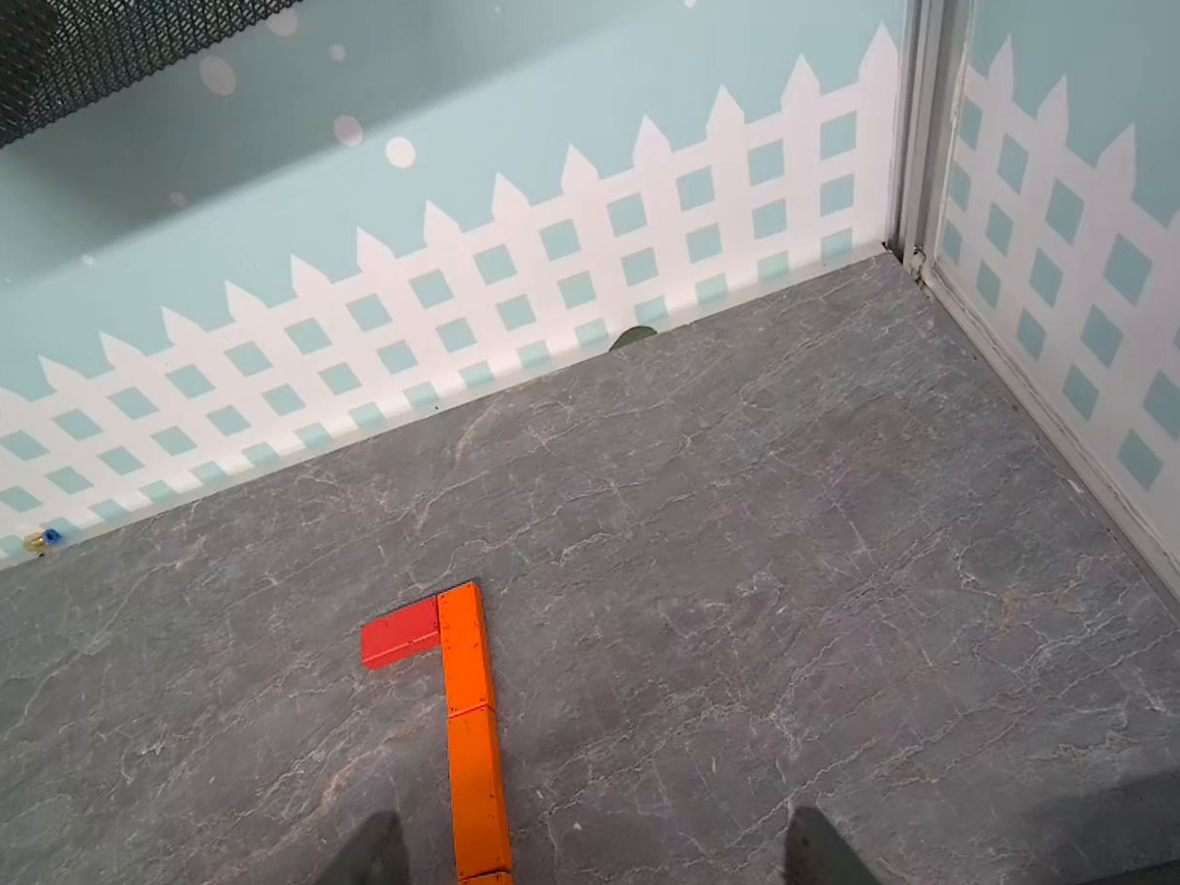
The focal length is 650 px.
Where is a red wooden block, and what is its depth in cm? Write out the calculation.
Pixel: (400, 631)
Edges: (361, 648), (439, 620)
Size in the image = sqrt((439 - 361)^2 + (648 - 620)^2) = 83 px
True size: about 6.3 cm
Depth = focal length * true size / size in the image = 650 * 6.3 / 83 = 49.3 cm
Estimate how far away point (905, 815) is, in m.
0.343
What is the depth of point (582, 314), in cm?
62.0
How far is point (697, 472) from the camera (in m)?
0.505
